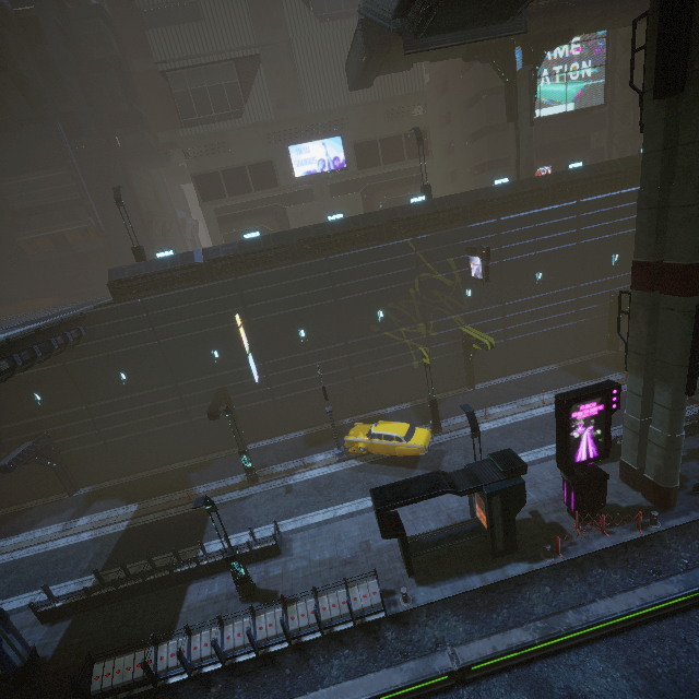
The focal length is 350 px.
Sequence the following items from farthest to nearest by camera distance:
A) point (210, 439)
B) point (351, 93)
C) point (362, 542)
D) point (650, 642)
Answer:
point (351, 93)
point (210, 439)
point (362, 542)
point (650, 642)

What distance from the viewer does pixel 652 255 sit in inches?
484

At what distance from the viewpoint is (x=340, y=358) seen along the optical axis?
82.4 ft

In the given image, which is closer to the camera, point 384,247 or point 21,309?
point 384,247

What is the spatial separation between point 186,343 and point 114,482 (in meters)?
11.8

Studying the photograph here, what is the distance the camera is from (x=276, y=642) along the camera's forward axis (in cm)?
1266

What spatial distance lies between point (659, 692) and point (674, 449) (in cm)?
782

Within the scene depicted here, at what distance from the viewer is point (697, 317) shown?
1164 cm

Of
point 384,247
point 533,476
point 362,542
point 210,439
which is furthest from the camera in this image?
point 210,439

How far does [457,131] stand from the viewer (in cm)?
3712

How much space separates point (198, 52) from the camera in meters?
30.7

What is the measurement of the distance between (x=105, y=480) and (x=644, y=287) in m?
33.5

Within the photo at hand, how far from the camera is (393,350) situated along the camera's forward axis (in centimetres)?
2553

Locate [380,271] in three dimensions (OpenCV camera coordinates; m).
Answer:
(2.11, -5.29, 23.66)

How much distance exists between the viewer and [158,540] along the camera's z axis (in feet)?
61.7

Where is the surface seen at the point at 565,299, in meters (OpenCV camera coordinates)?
(16.45, -3.79, 26.66)

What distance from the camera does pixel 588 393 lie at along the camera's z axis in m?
12.9

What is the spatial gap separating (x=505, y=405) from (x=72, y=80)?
145ft

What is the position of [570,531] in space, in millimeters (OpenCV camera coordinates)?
(9176, 7545, 14500)

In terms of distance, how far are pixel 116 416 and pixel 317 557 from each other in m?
17.3

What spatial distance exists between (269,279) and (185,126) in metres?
21.7

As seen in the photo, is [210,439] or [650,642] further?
[210,439]

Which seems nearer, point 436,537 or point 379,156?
point 436,537
